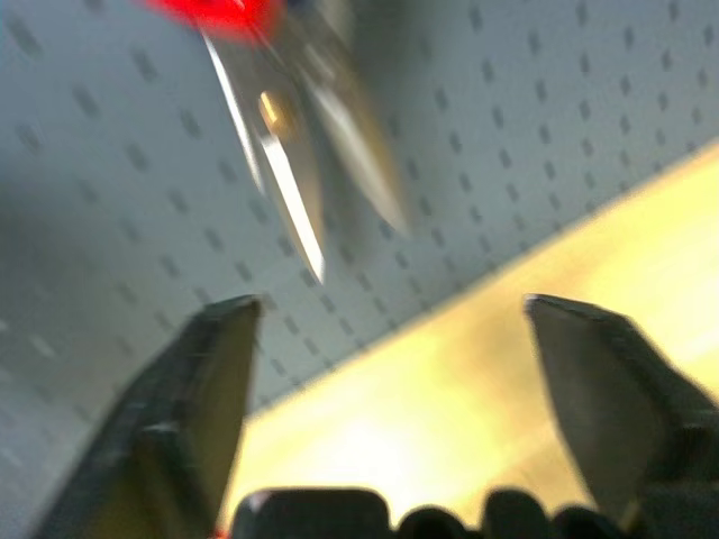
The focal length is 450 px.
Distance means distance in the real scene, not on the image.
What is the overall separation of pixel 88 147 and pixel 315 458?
19.4cm

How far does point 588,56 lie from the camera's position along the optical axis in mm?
208

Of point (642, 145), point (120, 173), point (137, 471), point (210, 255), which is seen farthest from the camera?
point (642, 145)

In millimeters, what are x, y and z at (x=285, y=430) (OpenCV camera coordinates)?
(-45, 98, 274)

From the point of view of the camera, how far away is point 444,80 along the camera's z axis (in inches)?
7.56

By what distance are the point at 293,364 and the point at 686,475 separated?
0.763ft

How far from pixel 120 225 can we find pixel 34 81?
0.061 metres

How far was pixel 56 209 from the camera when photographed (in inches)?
6.90

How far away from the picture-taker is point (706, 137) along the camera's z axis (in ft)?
0.886

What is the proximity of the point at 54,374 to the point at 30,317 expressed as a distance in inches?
1.62

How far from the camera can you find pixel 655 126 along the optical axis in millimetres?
250

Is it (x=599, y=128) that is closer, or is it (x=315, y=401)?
(x=599, y=128)

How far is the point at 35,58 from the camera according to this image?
14.3 centimetres

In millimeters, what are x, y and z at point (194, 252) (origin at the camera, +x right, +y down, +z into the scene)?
(-77, -10, 207)

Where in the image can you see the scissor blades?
(291,202)

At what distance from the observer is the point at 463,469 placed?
0.219 m

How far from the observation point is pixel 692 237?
24.7 cm

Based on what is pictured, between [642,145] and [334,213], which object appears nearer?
[334,213]
